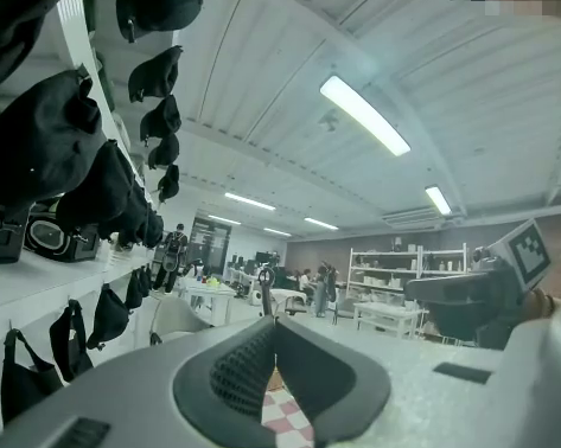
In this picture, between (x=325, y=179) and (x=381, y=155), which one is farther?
(x=325, y=179)

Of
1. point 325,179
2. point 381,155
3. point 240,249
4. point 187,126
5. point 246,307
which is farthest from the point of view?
point 240,249

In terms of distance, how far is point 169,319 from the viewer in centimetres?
104.8

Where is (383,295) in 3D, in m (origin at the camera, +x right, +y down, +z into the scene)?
(2.468, 1.687, 3.788)

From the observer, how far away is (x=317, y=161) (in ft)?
9.168

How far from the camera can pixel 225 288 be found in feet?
7.188

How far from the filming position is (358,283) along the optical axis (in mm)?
4398

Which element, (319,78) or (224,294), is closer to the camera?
(319,78)

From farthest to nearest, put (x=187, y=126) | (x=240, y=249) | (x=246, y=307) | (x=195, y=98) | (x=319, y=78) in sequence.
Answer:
(x=240, y=249) → (x=246, y=307) → (x=187, y=126) → (x=195, y=98) → (x=319, y=78)

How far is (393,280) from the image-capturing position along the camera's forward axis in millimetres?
3760

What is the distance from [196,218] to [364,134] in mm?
3994

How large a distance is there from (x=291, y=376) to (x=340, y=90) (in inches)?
64.38

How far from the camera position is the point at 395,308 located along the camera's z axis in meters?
2.146

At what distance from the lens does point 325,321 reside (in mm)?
3534

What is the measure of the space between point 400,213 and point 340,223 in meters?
1.590

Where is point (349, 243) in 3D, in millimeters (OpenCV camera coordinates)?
(2007, 562, 5049)

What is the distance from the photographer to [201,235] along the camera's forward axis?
4.226 m

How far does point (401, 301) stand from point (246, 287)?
12.189ft

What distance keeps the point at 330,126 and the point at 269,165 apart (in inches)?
53.12

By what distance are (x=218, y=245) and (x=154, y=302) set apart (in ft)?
6.657

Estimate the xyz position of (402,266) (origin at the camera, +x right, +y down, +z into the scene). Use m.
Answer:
(2.869, 0.966, 3.718)

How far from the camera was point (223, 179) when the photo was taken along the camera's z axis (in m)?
3.818

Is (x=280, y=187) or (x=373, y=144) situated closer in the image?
(x=373, y=144)
